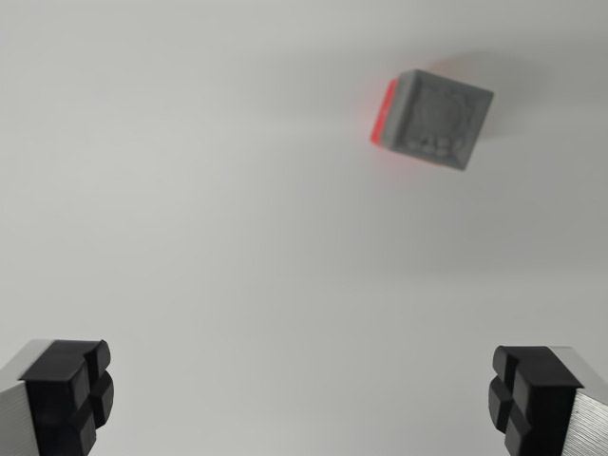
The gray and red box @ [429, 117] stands 107 millimetres high.
